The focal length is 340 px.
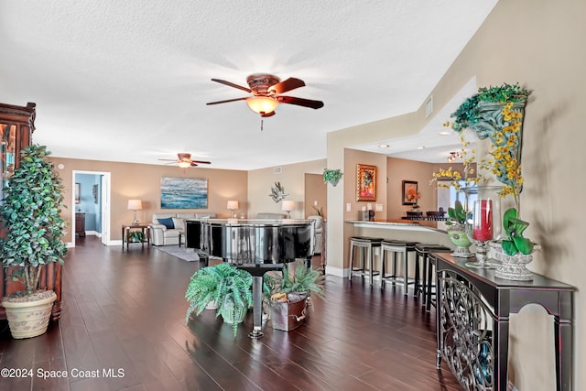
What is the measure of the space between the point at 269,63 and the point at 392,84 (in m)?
1.37

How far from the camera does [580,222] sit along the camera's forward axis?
1.42 meters

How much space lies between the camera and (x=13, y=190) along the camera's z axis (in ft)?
10.3

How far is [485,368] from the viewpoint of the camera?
1791 mm

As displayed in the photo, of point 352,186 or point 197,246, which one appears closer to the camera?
point 197,246

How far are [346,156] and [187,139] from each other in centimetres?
318

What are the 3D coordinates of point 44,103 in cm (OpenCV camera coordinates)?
(-314, -117, 429)

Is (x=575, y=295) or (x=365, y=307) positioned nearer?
(x=575, y=295)

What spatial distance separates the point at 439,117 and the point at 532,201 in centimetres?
218

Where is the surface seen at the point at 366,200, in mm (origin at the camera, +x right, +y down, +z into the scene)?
(1296, 80, 5977)

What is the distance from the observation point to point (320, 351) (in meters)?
2.80

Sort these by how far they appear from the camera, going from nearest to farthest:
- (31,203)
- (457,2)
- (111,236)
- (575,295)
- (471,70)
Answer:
1. (575,295)
2. (457,2)
3. (471,70)
4. (31,203)
5. (111,236)

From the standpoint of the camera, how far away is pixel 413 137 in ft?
15.6

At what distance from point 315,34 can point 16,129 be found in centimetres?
305

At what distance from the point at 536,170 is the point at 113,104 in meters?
4.52

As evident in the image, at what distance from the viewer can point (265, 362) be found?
259cm

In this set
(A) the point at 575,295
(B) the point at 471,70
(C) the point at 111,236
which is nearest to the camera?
(A) the point at 575,295

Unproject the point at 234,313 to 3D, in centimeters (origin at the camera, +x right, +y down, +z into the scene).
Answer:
(-57, 116, 333)

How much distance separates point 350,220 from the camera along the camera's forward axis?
5.73 meters

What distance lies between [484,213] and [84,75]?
3.74m

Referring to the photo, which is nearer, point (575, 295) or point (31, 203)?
point (575, 295)

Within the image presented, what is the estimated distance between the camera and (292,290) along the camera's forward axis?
3.44m

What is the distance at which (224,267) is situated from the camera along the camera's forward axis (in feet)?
11.8
